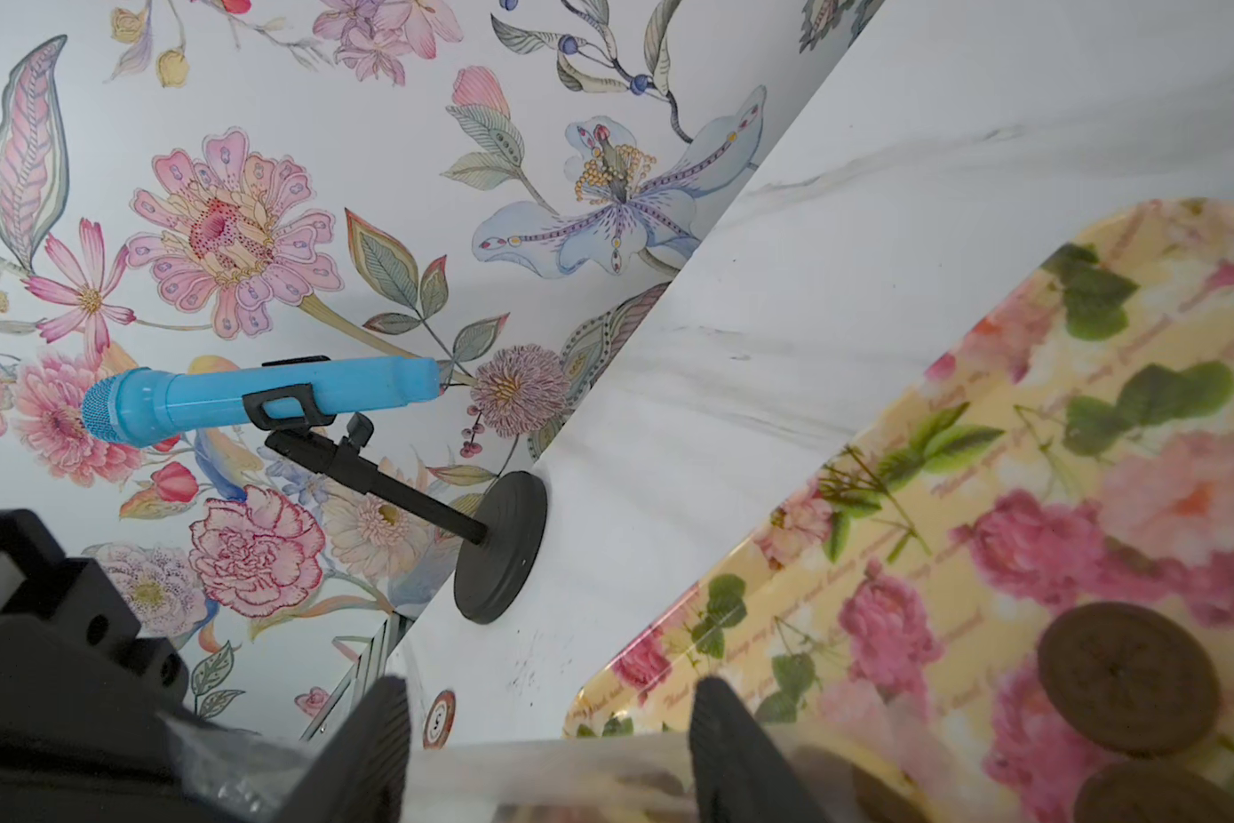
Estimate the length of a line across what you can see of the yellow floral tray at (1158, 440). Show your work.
Actual span: about 15.3 cm
Edges: (1000, 799), (1153, 202)
Span in pixels = sqrt((1153 - 1000)^2 + (799 - 202)^2) = 616 px
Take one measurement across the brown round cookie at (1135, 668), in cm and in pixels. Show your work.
Actual span: about 3.0 cm
Edges: (1089, 738), (1168, 619)
Span in pixels = sqrt((1168 - 1089)^2 + (738 - 619)^2) = 143 px
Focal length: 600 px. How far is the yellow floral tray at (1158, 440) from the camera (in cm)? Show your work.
Distance = focal length * actual span / span in pixels = 600 * 15.3 / 616 = 14.9 cm
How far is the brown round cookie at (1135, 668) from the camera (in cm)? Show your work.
Distance = focal length * actual span / span in pixels = 600 * 3.0 / 143 = 12.6 cm
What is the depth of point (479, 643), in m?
0.433
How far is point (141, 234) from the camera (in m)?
0.445
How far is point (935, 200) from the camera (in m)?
0.253
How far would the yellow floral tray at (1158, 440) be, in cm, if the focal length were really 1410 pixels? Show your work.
Distance = focal length * actual span / span in pixels = 1410 * 15.3 / 616 = 35.0 cm
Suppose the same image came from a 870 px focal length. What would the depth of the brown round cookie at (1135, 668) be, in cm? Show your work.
Distance = focal length * actual span / span in pixels = 870 * 3.0 / 143 = 18.3 cm
